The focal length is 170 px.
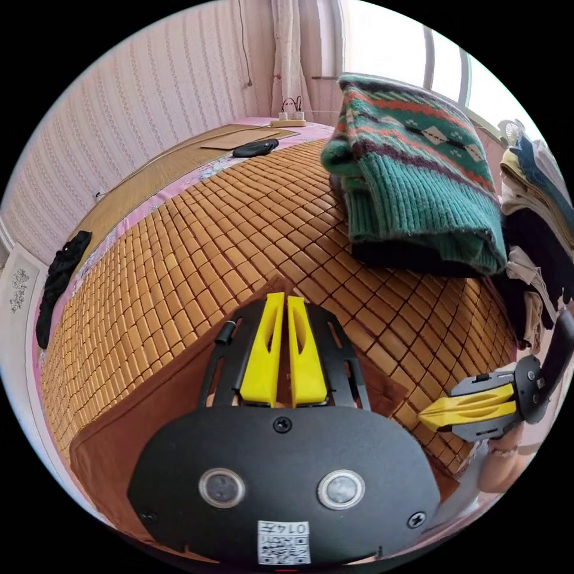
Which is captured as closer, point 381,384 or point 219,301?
point 381,384

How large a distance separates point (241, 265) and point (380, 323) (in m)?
0.205

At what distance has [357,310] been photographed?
20.1 centimetres

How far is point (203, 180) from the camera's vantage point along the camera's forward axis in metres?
0.389

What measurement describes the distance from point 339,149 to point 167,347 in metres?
0.339

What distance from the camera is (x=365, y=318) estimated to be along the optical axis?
19.5 centimetres

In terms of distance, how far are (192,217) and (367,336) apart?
38.8cm

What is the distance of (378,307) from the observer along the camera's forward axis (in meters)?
0.199

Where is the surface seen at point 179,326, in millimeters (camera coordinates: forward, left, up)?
(202, 156, -48)

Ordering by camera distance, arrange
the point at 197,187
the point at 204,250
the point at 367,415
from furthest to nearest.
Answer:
the point at 197,187, the point at 204,250, the point at 367,415

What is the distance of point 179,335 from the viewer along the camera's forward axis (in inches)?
7.73

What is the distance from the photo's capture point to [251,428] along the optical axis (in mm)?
44

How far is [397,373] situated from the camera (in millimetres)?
161

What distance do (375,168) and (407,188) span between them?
3.8cm

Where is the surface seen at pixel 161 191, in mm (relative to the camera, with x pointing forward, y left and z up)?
(407, 436, 339)

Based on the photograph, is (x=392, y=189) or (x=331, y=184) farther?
(x=331, y=184)

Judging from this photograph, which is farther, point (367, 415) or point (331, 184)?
point (331, 184)

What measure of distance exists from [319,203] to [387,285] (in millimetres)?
199

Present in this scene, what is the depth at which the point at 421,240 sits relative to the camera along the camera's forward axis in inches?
6.45

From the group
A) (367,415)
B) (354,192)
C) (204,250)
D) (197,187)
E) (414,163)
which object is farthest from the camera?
(197,187)

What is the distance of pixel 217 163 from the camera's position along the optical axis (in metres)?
0.449

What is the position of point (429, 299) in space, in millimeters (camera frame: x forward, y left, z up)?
(197, -202, -11)
